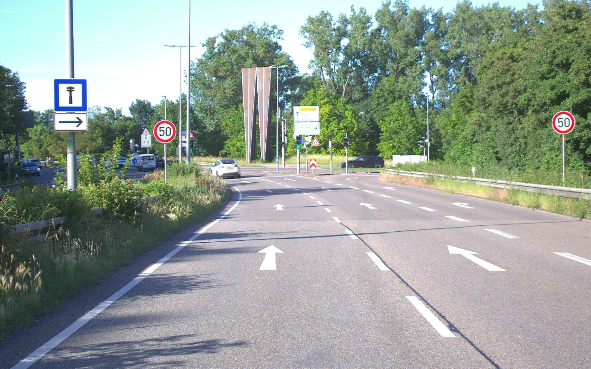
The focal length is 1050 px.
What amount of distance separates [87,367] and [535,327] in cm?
448

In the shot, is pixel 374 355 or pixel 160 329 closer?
pixel 374 355

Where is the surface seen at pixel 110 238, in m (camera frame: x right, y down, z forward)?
(-2.95, 0.92, 16.94)

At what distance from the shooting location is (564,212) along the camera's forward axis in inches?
1265

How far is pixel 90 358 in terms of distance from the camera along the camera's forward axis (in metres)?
8.36

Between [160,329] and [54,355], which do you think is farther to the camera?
[160,329]

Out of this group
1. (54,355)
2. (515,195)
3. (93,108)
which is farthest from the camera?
(515,195)

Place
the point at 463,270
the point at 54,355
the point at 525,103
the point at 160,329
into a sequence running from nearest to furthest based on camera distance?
the point at 54,355, the point at 160,329, the point at 463,270, the point at 525,103

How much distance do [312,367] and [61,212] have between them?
8094mm

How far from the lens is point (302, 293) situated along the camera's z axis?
1290 cm

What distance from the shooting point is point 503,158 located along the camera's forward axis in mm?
57542

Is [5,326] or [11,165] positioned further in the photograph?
[11,165]

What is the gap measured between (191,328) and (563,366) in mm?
3530

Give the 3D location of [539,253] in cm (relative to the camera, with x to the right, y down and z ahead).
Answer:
(436, 129, 1869)

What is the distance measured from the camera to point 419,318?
35.2 feet

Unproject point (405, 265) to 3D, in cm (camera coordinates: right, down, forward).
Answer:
(174, 131, 1643)

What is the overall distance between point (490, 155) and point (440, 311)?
48408 mm

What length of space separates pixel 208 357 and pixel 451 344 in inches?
85.1

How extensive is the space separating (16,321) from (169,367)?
2.37m

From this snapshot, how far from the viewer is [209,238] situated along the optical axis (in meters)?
22.0

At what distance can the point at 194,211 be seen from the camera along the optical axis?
28.4 m

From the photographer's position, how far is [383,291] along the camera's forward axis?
13.0 meters

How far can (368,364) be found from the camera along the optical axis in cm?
828
